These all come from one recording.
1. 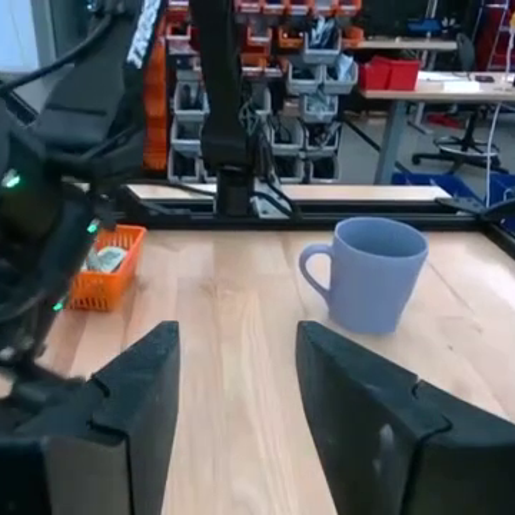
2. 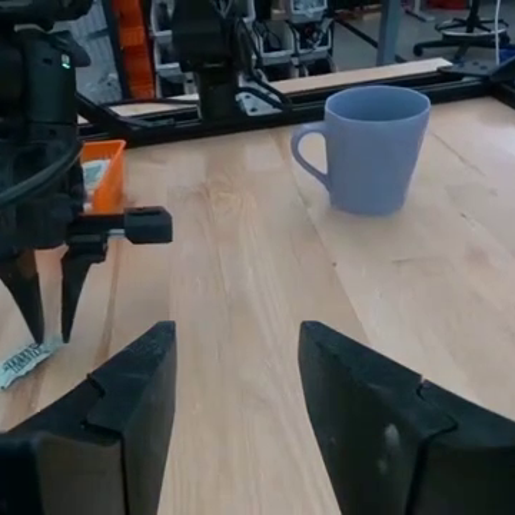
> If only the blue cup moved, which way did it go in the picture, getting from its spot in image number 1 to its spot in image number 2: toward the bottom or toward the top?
toward the top
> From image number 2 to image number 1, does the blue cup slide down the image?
yes
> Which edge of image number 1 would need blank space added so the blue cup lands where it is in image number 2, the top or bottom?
bottom
